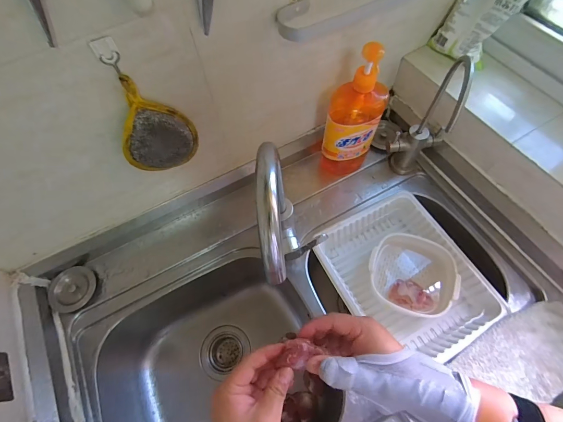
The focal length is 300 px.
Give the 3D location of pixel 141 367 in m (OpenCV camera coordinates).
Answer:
(-0.301, 0.336, 0.637)

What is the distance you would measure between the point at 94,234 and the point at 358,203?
51.8cm

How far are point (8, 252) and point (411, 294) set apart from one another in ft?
2.337

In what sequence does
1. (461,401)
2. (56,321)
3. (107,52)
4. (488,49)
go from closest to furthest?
1. (461,401)
2. (107,52)
3. (56,321)
4. (488,49)

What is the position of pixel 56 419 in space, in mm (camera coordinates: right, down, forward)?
(-330, 306, 434)

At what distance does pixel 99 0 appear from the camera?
0.967 feet

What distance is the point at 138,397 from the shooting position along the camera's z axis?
0.605 m

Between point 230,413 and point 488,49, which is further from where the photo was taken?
point 488,49

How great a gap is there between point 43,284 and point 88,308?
97 millimetres

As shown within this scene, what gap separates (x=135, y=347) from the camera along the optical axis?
0.642 metres

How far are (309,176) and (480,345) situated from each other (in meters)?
0.436

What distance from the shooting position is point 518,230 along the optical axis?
552 millimetres

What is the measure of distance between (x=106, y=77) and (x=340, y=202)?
46.0 cm

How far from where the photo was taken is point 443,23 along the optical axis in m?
0.576

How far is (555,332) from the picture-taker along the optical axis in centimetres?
49.3

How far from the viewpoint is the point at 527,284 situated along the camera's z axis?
544 mm

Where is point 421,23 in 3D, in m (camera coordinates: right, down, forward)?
(0.269, -0.361, 0.569)

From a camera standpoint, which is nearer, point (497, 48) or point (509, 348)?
point (509, 348)

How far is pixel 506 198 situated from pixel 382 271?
10.43 inches

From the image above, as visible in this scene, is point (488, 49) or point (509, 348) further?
point (488, 49)

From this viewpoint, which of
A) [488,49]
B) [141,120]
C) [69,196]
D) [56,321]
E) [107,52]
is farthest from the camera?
[488,49]

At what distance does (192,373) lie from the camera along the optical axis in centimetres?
66.6

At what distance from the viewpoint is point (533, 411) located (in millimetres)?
278
